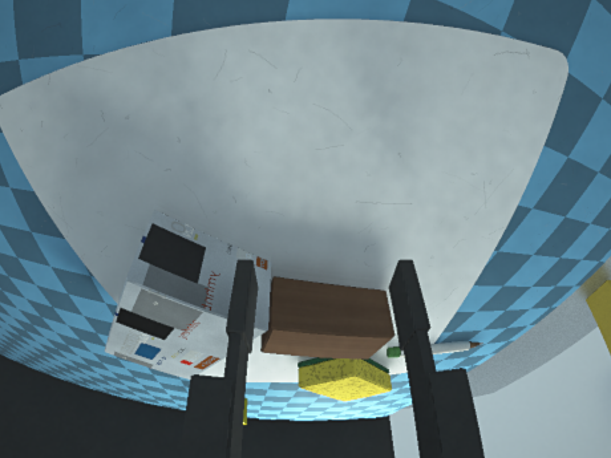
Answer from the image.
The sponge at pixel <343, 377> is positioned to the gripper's right.
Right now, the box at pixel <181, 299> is 2.5 in from the gripper tips.
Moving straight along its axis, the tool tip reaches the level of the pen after 1.1 in.
